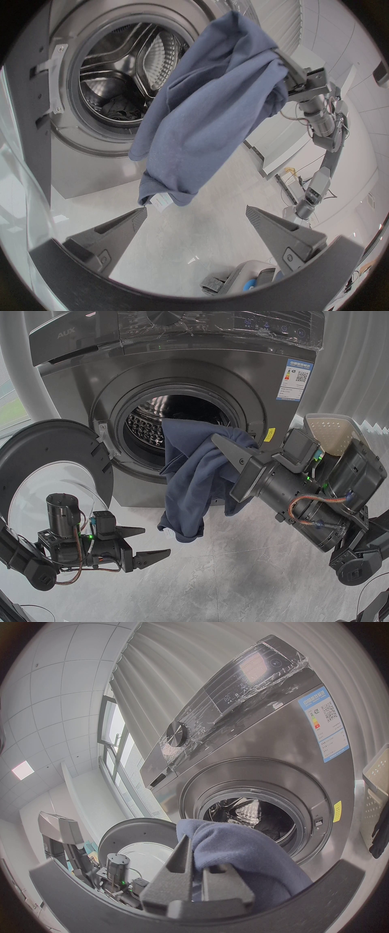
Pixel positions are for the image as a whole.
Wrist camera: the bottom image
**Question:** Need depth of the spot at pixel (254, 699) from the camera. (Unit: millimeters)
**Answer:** The spot at pixel (254, 699) sits about 128 millimeters away.

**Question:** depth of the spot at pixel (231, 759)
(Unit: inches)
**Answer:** Roughly 7.7 inches from the viewpoint.

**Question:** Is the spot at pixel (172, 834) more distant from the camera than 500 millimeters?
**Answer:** no

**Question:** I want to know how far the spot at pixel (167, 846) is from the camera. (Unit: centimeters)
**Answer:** The depth is 32.7 centimeters.

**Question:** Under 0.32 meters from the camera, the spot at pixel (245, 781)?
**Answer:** yes

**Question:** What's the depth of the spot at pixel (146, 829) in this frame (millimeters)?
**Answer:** 318 millimeters from the camera.

